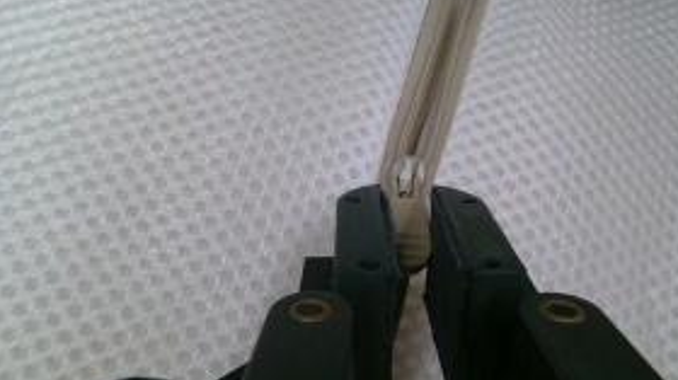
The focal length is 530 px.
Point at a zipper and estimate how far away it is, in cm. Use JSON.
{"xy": [444, 52], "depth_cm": 14.6}
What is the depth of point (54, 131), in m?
0.12
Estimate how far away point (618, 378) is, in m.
0.06
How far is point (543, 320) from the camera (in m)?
0.07
